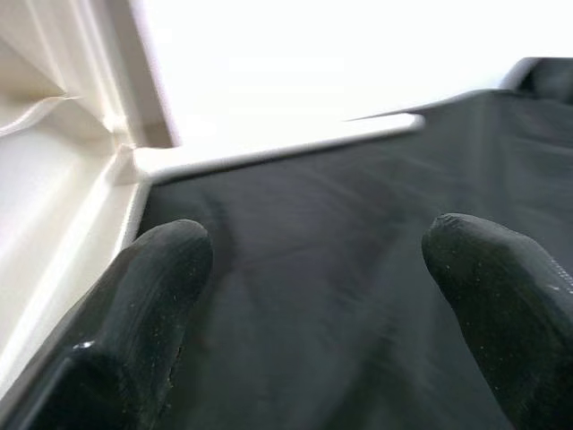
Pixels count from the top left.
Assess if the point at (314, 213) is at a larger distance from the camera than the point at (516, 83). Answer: no
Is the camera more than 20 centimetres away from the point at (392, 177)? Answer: yes
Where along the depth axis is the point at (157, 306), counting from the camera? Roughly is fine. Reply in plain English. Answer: It's roughly 7 centimetres from the lens.
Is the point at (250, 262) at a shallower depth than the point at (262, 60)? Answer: yes
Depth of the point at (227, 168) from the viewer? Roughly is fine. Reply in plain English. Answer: About 47 centimetres from the camera.
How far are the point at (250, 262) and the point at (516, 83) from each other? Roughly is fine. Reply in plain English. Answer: It's about 62 centimetres.
